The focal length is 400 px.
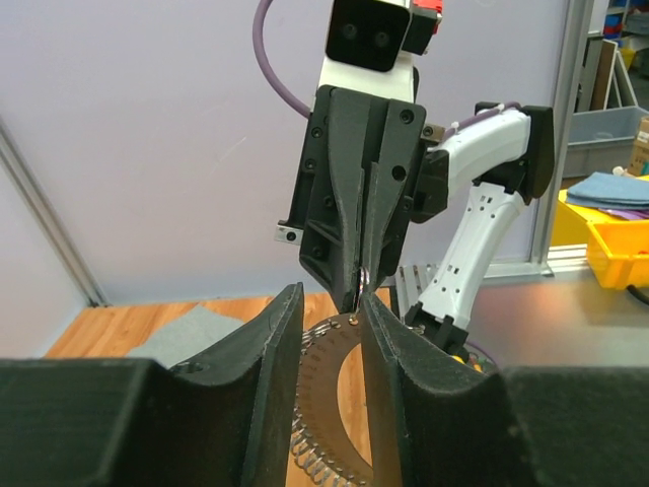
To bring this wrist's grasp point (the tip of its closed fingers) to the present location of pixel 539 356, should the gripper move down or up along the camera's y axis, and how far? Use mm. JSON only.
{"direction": "down", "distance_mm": 157}

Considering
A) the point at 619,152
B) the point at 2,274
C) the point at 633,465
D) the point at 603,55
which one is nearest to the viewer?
the point at 633,465

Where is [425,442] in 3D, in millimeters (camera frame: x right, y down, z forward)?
(13, 28, 56)

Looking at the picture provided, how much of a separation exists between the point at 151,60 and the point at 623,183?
1.315 metres

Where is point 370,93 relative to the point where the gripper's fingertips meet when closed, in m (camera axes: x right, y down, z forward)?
(0.024, -0.106, 0.076)

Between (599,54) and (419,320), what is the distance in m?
3.751

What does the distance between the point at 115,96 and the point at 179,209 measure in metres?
0.237

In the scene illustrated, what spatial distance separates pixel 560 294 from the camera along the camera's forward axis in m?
0.739

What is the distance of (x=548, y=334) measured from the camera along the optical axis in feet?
2.186

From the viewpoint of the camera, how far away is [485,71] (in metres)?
0.647

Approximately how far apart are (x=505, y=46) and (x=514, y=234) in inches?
14.09

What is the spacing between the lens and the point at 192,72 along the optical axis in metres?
0.677

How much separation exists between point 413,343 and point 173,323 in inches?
31.13

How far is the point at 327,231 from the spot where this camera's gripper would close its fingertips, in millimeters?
68

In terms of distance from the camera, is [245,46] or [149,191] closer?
[245,46]

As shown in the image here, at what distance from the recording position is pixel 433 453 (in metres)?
0.053

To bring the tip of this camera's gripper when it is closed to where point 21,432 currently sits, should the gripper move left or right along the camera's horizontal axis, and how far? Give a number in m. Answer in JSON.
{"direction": "left", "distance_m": 0.024}

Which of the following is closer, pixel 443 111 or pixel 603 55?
pixel 443 111

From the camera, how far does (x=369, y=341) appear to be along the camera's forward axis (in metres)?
0.106

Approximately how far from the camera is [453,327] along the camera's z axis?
0.506 m

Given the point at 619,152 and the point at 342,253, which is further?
the point at 619,152

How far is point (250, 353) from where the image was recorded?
83mm

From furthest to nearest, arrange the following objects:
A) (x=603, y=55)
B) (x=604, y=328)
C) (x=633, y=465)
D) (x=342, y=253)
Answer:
(x=603, y=55) → (x=604, y=328) → (x=342, y=253) → (x=633, y=465)

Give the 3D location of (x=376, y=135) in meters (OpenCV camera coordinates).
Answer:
(0.025, -0.060, 0.213)

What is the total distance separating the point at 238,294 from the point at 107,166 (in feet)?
1.268

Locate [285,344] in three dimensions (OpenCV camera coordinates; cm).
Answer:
(-1.2, 2.5, 10.2)

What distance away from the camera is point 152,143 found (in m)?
0.748
